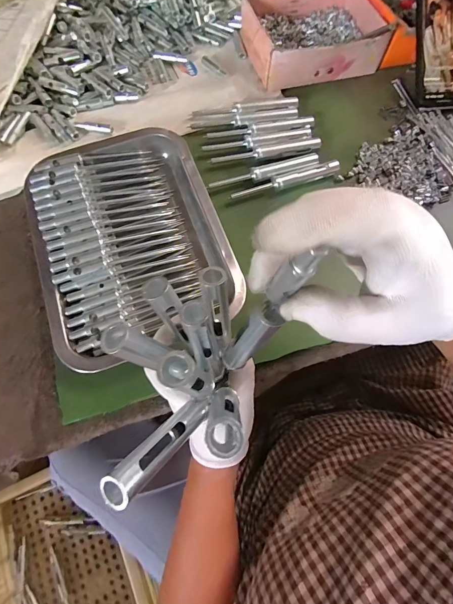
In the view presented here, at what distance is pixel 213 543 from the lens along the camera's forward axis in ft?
0.909

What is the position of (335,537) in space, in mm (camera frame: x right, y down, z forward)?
(76, 164, 229)

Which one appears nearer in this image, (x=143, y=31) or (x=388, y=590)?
(x=388, y=590)

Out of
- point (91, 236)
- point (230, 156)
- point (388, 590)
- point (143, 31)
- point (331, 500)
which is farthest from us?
point (143, 31)

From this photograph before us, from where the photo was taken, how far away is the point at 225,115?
1.346 feet

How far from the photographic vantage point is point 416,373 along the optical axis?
1.476 ft

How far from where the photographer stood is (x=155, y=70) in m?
0.445

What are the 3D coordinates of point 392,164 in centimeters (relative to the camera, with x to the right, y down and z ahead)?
(21.8, -18.1, 40.2)

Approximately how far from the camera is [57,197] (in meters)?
0.336

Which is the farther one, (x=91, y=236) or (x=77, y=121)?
(x=77, y=121)

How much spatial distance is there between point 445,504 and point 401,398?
0.260 metres

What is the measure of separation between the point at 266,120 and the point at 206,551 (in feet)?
1.555

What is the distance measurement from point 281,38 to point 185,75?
0.514 feet

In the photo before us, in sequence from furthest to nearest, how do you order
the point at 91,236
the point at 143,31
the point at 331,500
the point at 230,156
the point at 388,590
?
1. the point at 143,31
2. the point at 230,156
3. the point at 91,236
4. the point at 331,500
5. the point at 388,590

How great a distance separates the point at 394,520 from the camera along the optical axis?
0.697 ft

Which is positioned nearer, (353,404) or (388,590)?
(388,590)

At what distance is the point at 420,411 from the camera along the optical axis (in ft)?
1.406

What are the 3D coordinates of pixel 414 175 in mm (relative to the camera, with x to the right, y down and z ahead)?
(241, -163, 394)

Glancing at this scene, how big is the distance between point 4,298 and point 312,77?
48.7 cm

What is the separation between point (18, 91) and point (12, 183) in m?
0.129

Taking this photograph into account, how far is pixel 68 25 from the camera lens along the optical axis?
1.422 ft

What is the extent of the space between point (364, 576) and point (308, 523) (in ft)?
0.229

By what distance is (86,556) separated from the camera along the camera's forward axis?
0.760m
